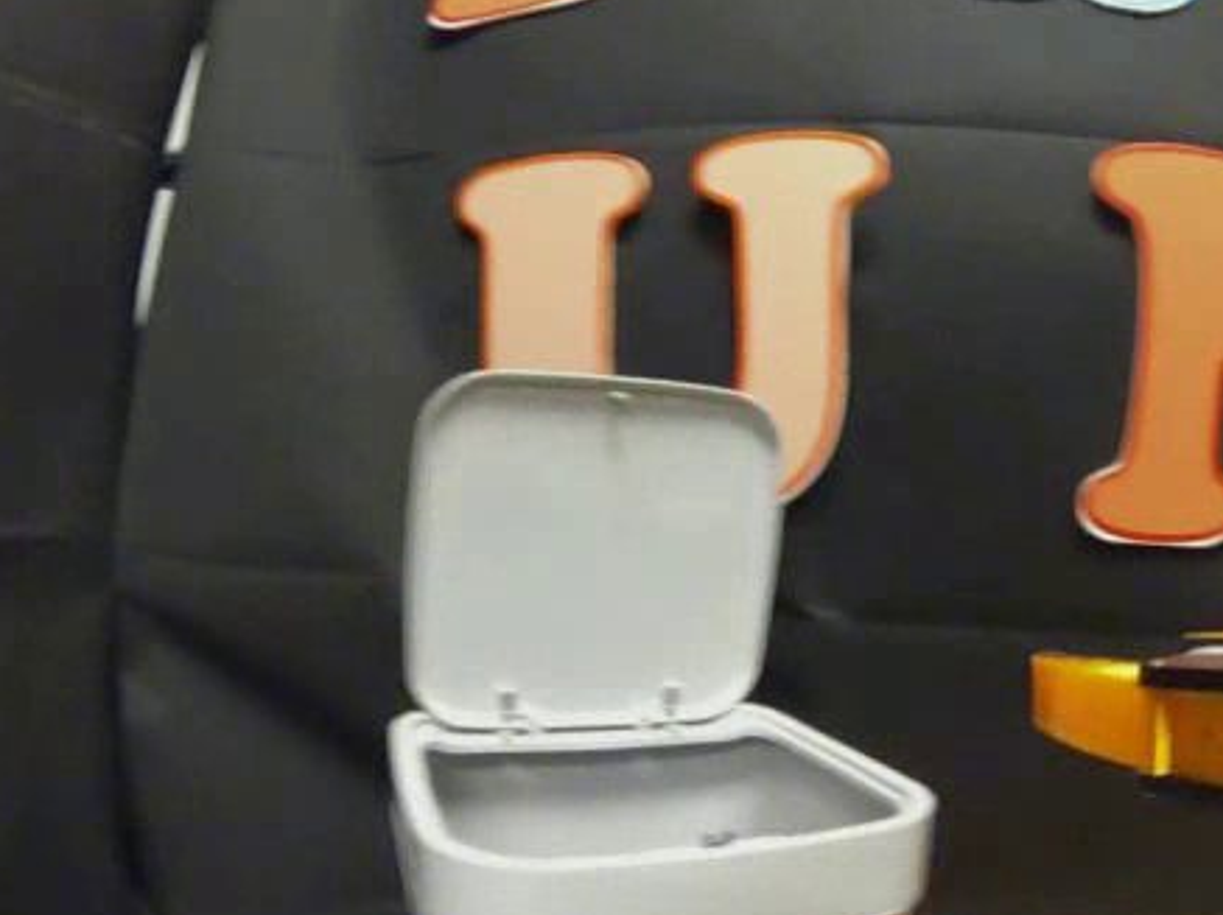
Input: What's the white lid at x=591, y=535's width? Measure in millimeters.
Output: 214 mm
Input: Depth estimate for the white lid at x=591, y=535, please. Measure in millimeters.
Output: 498 mm
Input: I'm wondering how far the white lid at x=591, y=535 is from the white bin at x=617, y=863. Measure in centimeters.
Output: 23.4 cm
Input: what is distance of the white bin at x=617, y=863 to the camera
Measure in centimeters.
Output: 31.2 cm
